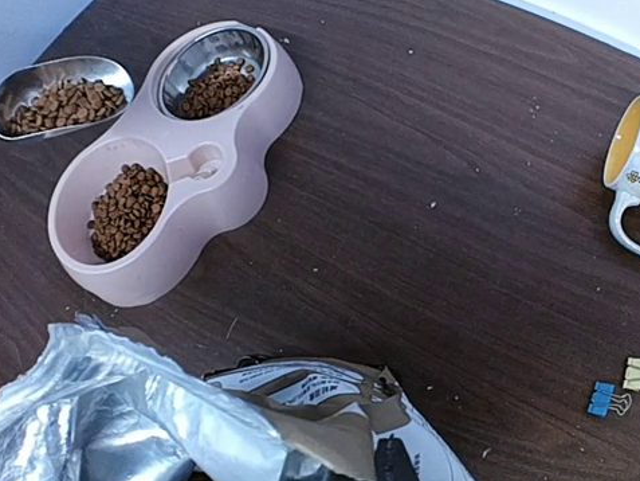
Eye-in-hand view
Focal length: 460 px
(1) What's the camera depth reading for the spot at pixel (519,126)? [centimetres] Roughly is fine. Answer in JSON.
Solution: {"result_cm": 39}
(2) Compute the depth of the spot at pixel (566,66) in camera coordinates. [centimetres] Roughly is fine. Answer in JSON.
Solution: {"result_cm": 41}
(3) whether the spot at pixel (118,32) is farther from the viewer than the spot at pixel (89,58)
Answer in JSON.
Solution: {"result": true}
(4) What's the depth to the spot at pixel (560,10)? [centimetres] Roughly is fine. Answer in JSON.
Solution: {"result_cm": 44}
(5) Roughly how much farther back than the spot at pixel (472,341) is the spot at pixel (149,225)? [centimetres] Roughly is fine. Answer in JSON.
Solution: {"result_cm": 5}
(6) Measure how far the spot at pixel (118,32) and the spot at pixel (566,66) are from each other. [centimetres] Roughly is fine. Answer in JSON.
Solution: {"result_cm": 56}
